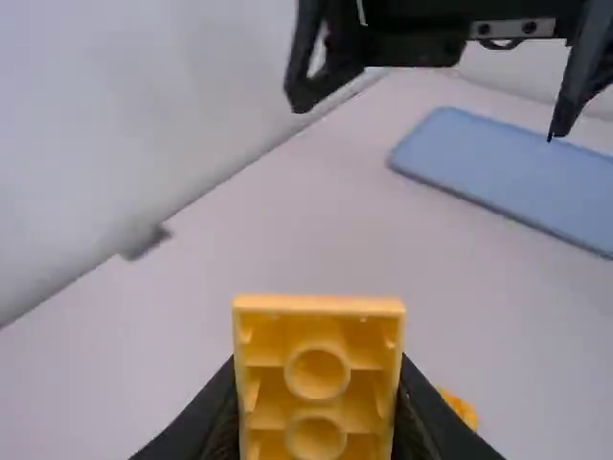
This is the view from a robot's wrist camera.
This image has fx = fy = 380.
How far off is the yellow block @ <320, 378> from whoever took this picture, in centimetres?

6.9

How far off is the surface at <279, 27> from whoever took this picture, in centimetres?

56.7

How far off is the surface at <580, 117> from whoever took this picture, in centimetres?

78.2

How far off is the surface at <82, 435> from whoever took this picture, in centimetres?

32.4

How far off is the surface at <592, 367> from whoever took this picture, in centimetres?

38.7

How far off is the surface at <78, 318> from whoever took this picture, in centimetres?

40.6

